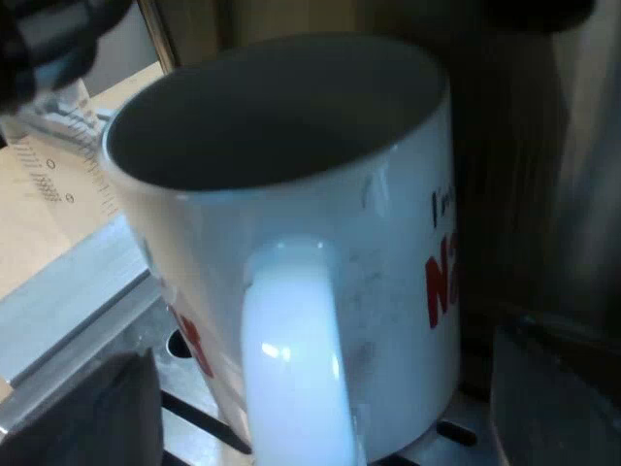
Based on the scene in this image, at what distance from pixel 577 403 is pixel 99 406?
0.067 m

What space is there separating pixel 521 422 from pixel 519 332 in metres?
0.015

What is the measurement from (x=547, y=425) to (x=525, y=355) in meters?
0.011

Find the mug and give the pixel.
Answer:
(388, 243)

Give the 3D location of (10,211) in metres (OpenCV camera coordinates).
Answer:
(-0.220, -0.023, 0.425)

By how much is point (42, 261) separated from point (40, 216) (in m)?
0.057

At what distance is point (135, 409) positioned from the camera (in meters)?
0.094

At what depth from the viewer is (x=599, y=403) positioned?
0.268 feet

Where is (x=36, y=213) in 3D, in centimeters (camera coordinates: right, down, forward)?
(-19.7, -2.1, 41.5)

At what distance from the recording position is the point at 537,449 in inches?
3.78

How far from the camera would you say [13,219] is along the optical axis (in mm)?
414

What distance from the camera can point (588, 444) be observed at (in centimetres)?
8.4

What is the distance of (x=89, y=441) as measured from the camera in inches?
3.10

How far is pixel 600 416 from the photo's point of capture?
0.266ft

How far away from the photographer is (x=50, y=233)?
39.1 centimetres

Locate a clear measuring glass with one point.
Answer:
[49,146]
